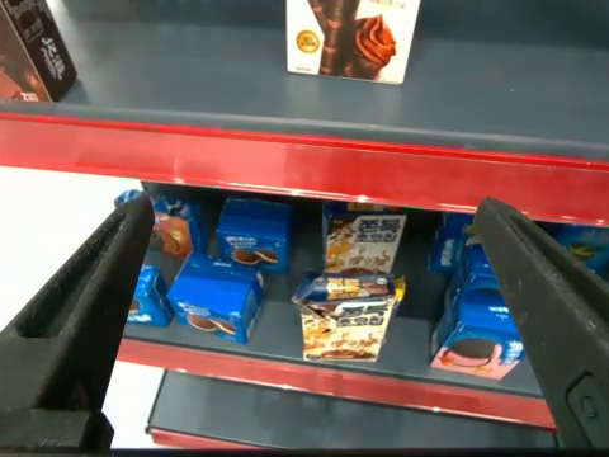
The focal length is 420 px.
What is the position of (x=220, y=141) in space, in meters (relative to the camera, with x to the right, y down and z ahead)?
(-0.050, -0.051, 0.244)

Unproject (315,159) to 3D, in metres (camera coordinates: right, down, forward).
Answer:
(0.006, -0.040, 0.241)

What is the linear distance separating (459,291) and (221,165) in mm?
363

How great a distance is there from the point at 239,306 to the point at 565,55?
0.42 m

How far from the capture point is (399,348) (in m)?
0.56

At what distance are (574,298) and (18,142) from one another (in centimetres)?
30.5

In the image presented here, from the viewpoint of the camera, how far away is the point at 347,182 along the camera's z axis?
24.3 centimetres

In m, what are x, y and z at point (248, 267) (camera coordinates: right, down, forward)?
(-0.077, 0.052, 0.570)

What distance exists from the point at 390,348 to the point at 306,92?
40.5cm

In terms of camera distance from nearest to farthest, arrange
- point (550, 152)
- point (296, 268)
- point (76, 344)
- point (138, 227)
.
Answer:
point (76, 344) < point (138, 227) < point (550, 152) < point (296, 268)

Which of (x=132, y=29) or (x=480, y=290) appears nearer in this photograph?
(x=132, y=29)

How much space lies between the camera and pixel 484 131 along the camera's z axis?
0.24m

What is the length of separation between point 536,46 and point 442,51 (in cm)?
6.8

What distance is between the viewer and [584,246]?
55.6 cm

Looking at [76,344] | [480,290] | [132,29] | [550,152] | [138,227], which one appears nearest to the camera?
[76,344]

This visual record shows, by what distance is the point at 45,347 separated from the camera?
73 mm

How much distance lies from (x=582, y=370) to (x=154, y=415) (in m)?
0.86

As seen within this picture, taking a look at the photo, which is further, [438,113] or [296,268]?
[296,268]

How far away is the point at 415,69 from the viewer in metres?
0.28

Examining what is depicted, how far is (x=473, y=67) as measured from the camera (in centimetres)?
28.5

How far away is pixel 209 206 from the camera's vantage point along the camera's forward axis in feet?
2.14

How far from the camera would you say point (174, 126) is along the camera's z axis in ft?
0.82
